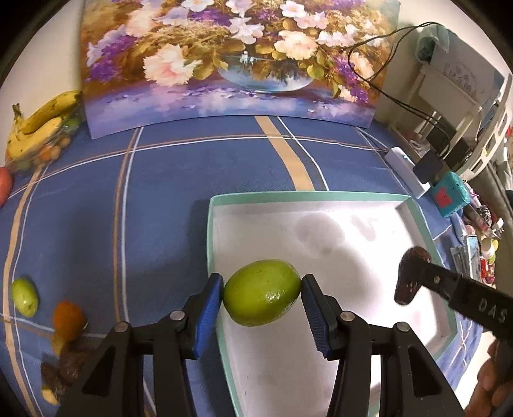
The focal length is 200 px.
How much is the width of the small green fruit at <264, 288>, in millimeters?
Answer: 47 millimeters.
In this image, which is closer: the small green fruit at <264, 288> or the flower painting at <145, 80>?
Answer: The small green fruit.
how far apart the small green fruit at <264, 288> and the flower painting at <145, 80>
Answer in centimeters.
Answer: 31.5 centimeters.
